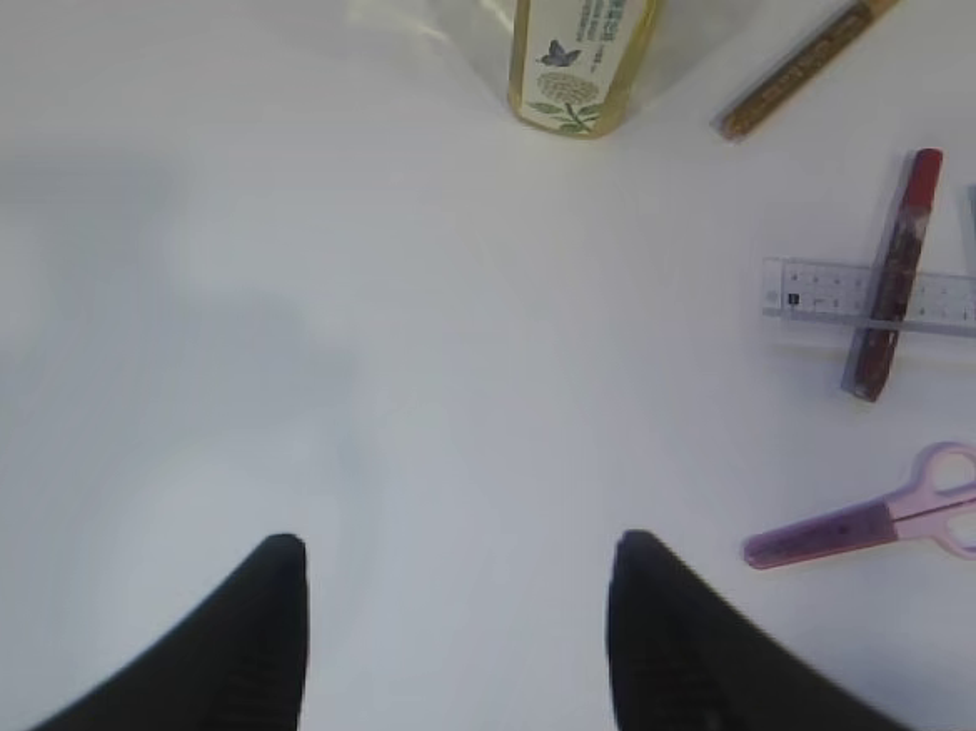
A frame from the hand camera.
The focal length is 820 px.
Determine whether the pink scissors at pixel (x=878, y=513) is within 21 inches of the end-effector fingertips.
Yes

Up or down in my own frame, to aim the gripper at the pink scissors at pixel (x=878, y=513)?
Down

